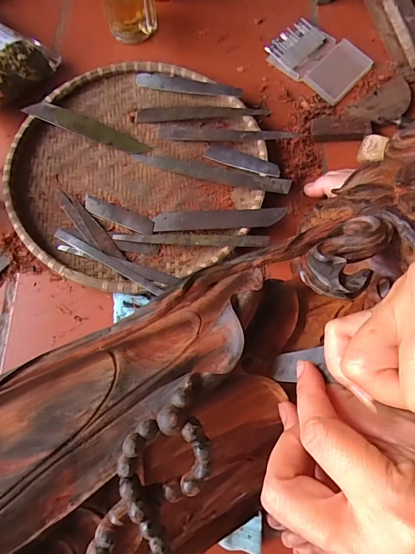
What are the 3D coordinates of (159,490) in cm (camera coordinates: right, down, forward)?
(-2.2, 9.8, 17.3)

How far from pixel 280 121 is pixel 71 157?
305 mm

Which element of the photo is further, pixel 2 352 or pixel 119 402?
pixel 2 352

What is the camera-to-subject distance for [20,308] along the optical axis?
0.472 meters

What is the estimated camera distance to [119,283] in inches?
17.69

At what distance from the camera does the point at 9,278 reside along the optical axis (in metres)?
0.485

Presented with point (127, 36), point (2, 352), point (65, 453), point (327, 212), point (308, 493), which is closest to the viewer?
point (308, 493)

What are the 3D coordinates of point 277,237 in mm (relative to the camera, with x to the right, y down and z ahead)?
(87, -49, 463)

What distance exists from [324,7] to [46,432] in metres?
0.711

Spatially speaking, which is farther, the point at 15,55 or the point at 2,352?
the point at 15,55

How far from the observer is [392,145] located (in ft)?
1.038

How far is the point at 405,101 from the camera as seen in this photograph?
53.8 centimetres

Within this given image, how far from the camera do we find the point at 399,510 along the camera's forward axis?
13.1 cm

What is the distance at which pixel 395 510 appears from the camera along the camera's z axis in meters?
0.131

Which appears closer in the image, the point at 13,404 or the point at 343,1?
the point at 13,404

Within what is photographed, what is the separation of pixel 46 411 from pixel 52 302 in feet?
1.023

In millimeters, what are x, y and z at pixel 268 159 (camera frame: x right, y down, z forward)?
(81, -155, 497)

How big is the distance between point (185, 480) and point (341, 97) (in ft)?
1.846

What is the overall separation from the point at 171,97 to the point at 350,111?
26.0cm

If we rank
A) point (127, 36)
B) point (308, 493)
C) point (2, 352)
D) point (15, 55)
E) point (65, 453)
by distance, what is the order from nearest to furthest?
point (308, 493) → point (65, 453) → point (2, 352) → point (15, 55) → point (127, 36)

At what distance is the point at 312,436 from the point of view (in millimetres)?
157

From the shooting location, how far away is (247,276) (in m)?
0.243

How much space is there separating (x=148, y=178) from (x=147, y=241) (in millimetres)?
99
